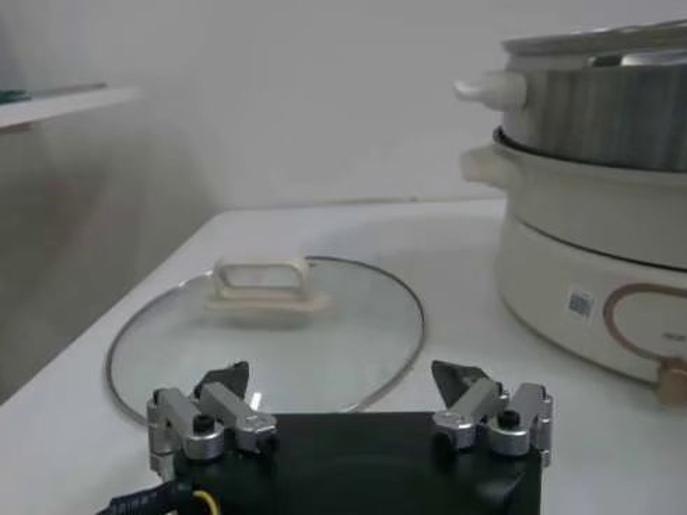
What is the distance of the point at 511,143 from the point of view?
0.362 meters

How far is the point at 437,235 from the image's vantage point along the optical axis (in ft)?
1.964

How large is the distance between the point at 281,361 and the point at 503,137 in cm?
25.5

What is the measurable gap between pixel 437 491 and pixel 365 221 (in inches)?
21.38

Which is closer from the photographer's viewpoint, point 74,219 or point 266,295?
point 266,295

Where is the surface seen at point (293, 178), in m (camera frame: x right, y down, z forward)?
(-0.081, -0.126, 0.731)

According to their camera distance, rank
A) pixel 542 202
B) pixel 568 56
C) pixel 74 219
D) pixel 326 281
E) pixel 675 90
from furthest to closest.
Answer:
pixel 74 219
pixel 326 281
pixel 542 202
pixel 568 56
pixel 675 90

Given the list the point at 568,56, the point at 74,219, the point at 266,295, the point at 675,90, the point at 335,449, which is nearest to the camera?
the point at 335,449

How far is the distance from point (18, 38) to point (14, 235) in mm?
348

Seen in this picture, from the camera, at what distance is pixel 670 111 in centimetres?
25.0

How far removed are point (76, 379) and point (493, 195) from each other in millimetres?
594

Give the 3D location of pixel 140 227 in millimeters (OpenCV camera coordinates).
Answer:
(-358, -53, 790)

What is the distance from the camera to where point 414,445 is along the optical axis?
0.152 meters

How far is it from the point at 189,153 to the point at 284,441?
2.163 feet

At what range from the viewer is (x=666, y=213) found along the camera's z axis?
26.9 cm

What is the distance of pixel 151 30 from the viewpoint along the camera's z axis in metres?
0.658

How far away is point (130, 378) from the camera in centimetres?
36.5

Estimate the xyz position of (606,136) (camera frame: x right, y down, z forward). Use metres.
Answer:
(0.154, -0.071, 0.278)

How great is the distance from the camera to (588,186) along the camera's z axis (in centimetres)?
29.7

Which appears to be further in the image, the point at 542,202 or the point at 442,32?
the point at 442,32

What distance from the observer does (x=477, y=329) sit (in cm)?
40.0

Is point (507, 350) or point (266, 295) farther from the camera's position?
point (266, 295)

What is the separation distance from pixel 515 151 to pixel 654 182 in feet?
0.322
